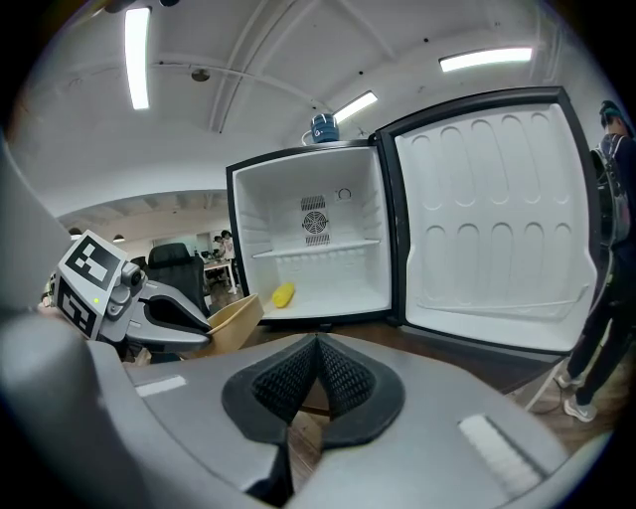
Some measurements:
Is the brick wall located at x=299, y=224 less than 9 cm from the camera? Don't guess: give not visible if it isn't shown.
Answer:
not visible
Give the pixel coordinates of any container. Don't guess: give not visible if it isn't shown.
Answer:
x=232, y=320
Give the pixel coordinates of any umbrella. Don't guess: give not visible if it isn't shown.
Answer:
not visible
